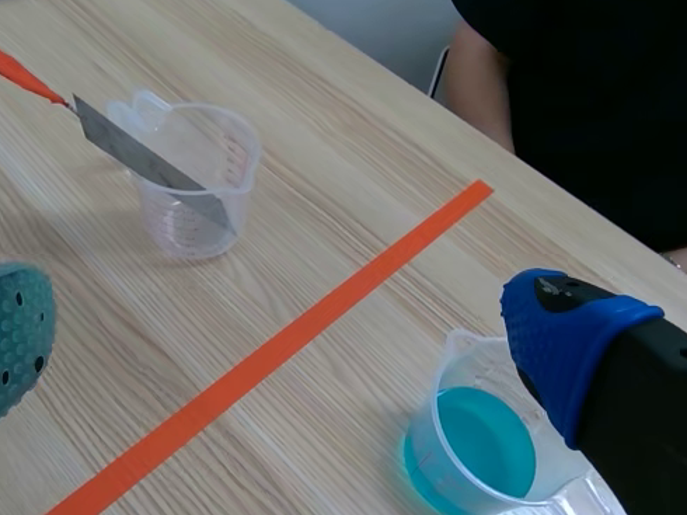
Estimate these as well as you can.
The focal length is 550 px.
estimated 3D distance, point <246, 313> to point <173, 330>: 2.1 inches
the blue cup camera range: 13.9 inches
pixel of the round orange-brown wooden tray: can't see any round orange-brown wooden tray
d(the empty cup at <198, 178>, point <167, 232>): 3.1 inches
